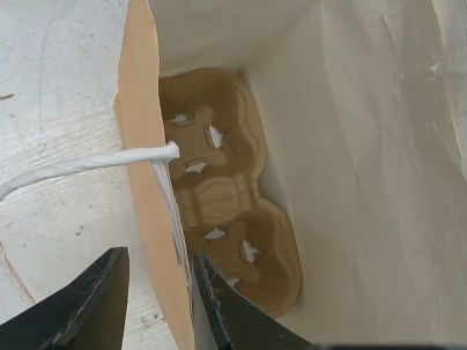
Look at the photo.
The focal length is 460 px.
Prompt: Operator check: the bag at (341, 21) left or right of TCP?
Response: Right

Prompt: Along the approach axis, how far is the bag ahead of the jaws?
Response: 13.6 cm

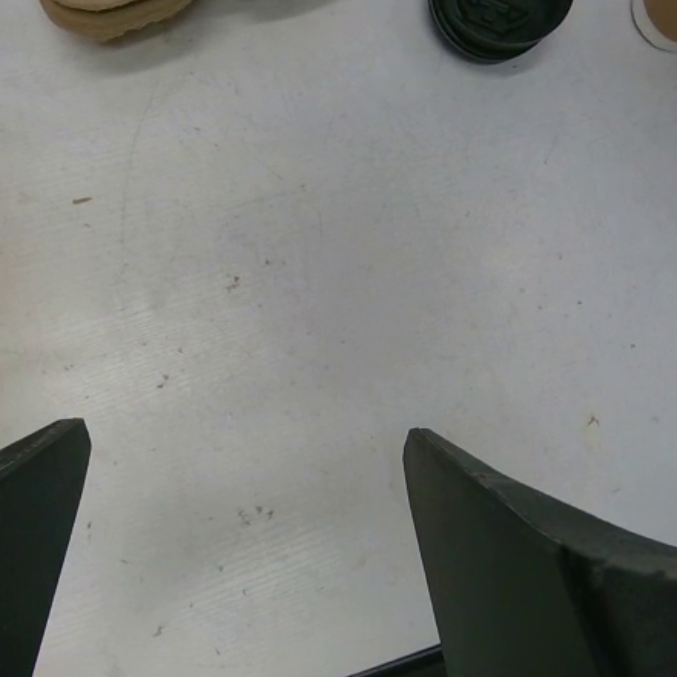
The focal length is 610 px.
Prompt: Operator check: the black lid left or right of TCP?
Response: Right

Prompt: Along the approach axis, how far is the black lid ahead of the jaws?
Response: 35.8 cm

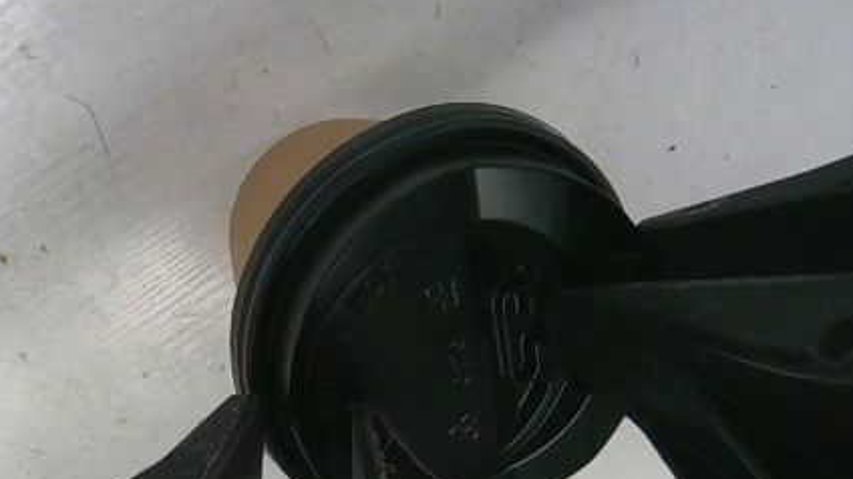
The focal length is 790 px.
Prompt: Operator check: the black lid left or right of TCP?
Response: Right

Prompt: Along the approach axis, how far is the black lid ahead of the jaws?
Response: 1.5 cm

